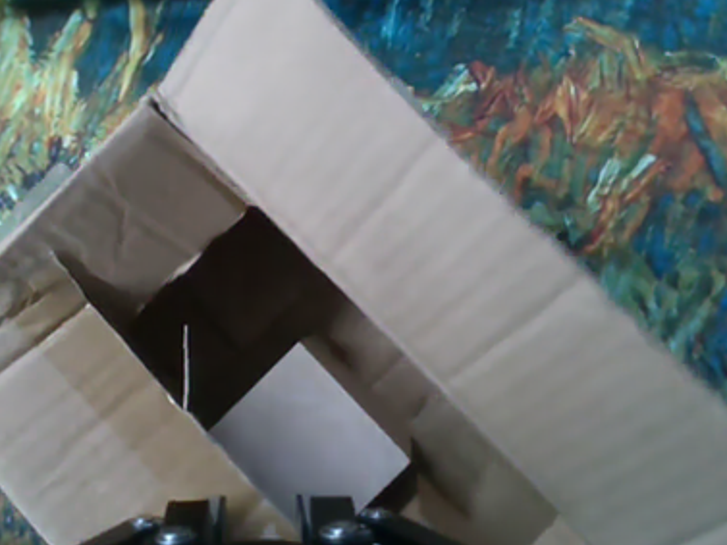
3D dist point 677,45 to point 718,68 - 2.0 cm
direct distance point 20,58–point 660,214 - 29.7 cm
est. distance point 706,218 to point 535,51 - 10.4 cm
point 535,51 camera depth - 40.1 cm
point 660,214 z distance from camera - 39.7 cm
